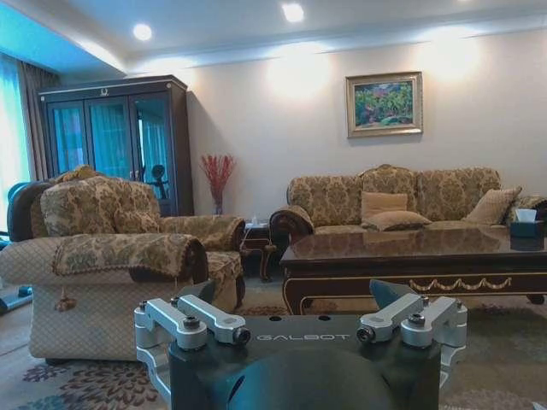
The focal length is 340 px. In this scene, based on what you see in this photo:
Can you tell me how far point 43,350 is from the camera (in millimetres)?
1667

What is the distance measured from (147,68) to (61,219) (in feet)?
9.340

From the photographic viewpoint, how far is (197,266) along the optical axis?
1.637 metres

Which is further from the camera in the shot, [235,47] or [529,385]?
[235,47]

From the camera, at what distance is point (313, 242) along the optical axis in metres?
2.132

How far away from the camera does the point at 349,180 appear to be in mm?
3439

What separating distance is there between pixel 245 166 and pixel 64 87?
2.095 metres

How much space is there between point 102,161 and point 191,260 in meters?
2.691

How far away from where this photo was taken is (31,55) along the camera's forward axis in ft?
11.025

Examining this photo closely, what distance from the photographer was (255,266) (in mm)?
3601

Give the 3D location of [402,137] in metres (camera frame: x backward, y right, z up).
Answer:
(-3.594, 1.331, 0.778)

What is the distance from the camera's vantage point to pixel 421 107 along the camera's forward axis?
353.2cm

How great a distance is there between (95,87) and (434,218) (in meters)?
3.696

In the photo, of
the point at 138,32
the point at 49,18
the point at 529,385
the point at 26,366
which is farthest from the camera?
the point at 138,32

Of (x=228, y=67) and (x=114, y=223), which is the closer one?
(x=114, y=223)

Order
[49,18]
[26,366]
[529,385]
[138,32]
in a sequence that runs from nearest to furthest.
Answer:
1. [529,385]
2. [26,366]
3. [49,18]
4. [138,32]

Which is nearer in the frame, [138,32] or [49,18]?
[49,18]

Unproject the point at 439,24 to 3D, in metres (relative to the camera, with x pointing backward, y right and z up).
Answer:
(-3.467, 1.678, 1.933)

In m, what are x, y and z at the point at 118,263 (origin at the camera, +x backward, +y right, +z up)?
(-1.451, -0.688, -0.228)

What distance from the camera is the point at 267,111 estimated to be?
12.291ft

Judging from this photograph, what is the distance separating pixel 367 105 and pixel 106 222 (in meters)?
2.857

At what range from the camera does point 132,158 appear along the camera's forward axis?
3536mm

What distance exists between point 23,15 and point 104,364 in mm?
2677
